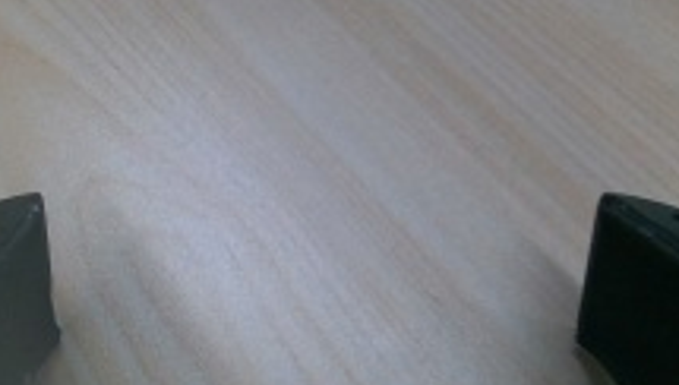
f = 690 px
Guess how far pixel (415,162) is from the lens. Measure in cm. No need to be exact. Around 12 cm.
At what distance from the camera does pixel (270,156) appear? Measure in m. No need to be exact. Around 0.12 m.
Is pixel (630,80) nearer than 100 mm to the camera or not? No.
